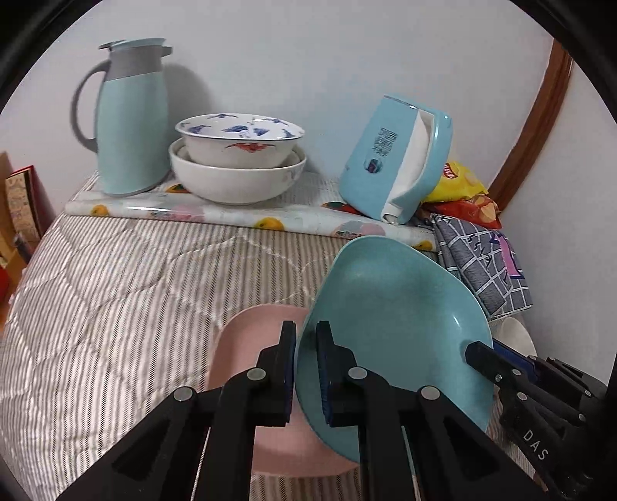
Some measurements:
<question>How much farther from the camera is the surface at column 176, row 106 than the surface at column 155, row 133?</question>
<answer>51 millimetres</answer>
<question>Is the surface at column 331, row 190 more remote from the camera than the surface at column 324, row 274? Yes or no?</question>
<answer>yes</answer>
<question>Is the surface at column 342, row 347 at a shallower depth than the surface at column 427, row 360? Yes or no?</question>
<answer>yes</answer>
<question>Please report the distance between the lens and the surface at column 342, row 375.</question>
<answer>79 millimetres</answer>
